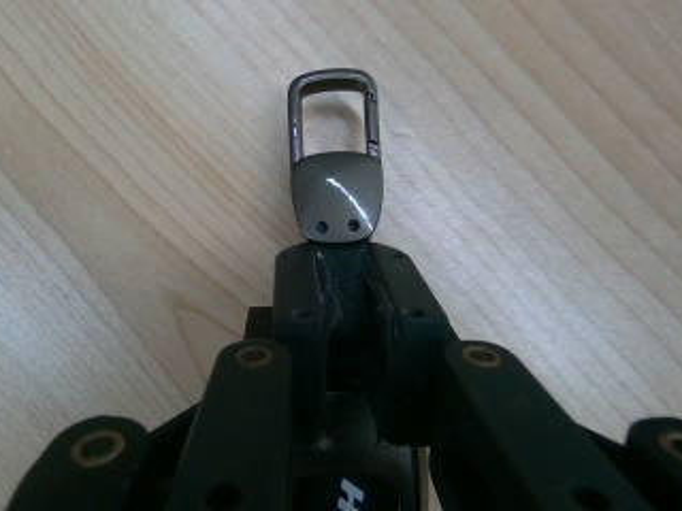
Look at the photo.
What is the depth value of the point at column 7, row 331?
4.4 inches.

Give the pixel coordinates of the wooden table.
column 62, row 213

